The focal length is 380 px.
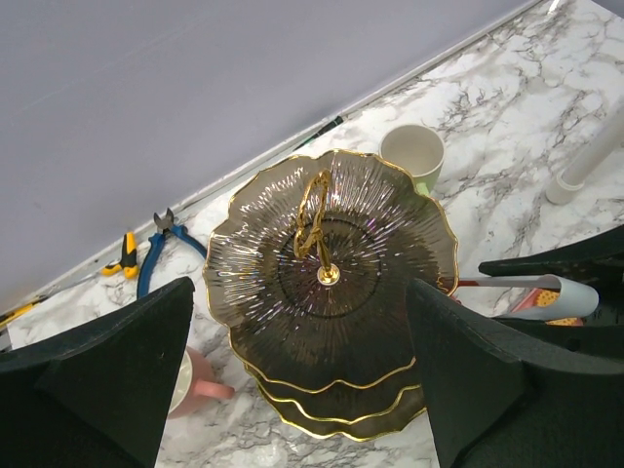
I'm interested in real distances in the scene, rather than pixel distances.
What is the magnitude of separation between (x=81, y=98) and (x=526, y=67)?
0.662 metres

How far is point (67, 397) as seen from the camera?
7.4 cm

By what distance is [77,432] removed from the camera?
7.7cm

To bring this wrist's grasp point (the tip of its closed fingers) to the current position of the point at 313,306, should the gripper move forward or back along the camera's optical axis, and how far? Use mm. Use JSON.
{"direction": "forward", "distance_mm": 119}

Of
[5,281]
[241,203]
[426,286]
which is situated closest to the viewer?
[426,286]

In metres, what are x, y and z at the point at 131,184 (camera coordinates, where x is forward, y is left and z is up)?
(0.534, 0.259, 0.076)

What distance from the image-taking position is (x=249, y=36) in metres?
0.465

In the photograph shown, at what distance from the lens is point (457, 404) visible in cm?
9.5

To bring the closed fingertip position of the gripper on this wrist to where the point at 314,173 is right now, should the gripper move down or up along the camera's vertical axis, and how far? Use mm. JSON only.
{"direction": "up", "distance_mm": 69}

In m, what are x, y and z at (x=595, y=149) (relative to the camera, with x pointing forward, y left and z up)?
(0.421, -0.312, 0.099)

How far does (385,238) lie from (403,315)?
0.058 metres

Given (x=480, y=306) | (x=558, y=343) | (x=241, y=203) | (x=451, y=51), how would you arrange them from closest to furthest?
1. (x=558, y=343)
2. (x=241, y=203)
3. (x=480, y=306)
4. (x=451, y=51)

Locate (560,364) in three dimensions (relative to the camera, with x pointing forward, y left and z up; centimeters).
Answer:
(6.7, -4.3, -2.2)

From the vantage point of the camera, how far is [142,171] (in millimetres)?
528

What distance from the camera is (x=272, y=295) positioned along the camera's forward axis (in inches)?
10.63

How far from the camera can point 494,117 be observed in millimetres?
600

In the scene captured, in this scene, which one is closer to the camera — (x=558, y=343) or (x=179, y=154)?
(x=558, y=343)

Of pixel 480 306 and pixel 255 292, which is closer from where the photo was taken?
pixel 255 292

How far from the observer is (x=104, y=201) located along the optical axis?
52.9 centimetres

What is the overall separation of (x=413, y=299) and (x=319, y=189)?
167mm

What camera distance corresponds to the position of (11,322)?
1.815ft

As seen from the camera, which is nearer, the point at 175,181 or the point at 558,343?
the point at 558,343

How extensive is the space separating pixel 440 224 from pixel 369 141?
0.378 meters

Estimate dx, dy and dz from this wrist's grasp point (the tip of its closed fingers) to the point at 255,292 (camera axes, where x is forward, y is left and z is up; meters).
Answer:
(0.120, 0.035, -0.019)

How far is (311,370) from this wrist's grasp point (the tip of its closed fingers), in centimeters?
11.2

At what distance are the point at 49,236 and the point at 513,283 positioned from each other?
567mm

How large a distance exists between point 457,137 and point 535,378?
590mm
